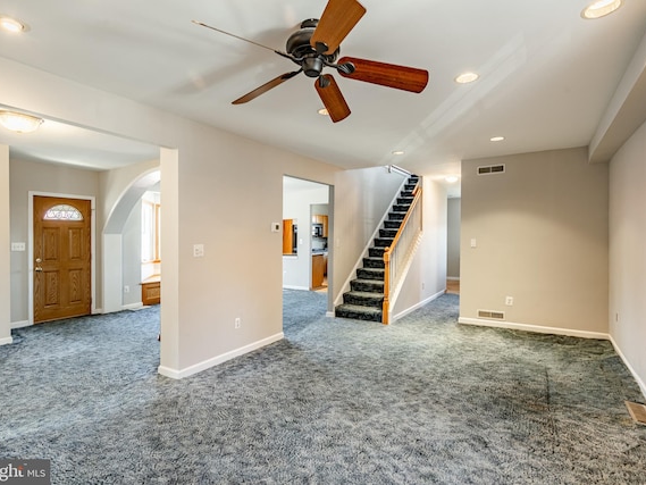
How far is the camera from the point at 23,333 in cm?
516

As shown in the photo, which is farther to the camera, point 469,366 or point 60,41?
point 469,366

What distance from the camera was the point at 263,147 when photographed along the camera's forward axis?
4.46 metres

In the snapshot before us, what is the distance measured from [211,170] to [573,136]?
407 centimetres

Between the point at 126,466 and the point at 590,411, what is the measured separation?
3.21m

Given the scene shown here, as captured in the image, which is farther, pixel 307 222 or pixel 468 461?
pixel 307 222

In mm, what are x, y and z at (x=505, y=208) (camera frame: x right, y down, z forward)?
(2602, -485, 5127)

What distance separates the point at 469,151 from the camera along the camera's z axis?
4874mm

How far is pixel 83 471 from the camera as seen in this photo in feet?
6.95

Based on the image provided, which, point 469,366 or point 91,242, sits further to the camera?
point 91,242

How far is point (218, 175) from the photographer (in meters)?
3.89

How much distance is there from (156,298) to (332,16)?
6752 millimetres

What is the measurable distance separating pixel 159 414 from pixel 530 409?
2.82m

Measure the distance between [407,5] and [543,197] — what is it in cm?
403

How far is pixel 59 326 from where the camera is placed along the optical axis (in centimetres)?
551

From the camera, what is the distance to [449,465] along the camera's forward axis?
6.94 feet

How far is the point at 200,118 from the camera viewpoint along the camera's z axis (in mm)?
3561

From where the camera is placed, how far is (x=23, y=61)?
8.13 feet

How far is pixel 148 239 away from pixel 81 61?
596 cm

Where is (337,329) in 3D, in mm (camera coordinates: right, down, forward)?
(214, 1240, 5199)

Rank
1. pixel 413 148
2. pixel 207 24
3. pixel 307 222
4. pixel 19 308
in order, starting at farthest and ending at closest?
1. pixel 307 222
2. pixel 19 308
3. pixel 413 148
4. pixel 207 24

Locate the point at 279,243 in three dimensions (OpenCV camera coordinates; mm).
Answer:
(-552, 14, 4748)

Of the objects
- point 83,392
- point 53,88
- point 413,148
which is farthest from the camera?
point 413,148
